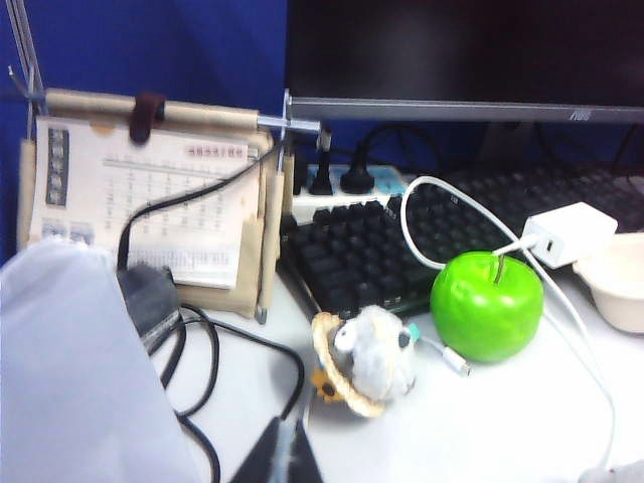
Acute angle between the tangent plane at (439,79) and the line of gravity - 4°
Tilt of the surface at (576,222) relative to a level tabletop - 4°
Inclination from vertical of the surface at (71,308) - 73°
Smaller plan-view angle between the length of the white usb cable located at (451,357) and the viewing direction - 39°
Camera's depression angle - 34°
